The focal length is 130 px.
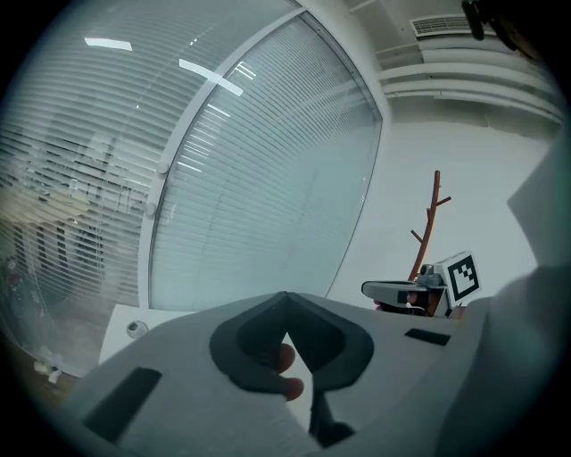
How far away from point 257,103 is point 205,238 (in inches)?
19.01

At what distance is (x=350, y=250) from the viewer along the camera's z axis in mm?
969

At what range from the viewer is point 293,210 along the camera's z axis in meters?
0.57

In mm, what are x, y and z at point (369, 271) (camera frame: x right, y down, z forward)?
(618, 334, 874)

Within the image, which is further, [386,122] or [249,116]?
[386,122]

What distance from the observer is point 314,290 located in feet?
2.83

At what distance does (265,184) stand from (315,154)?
0.29 m

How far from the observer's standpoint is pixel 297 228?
611 millimetres

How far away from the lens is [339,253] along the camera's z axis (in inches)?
36.27

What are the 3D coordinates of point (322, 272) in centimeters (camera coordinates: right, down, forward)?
(24.2, 30.7, 85.2)

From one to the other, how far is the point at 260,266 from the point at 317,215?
366 mm

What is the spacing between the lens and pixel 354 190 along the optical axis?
0.84 m

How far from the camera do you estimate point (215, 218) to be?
39.1 cm

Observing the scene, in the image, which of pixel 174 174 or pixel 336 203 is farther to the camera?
pixel 336 203

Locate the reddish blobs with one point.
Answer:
[283,358]

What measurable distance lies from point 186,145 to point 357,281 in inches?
47.35

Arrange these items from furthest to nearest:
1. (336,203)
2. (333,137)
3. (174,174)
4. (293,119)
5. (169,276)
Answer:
(336,203) > (333,137) > (293,119) > (169,276) > (174,174)

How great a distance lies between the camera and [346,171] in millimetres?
735
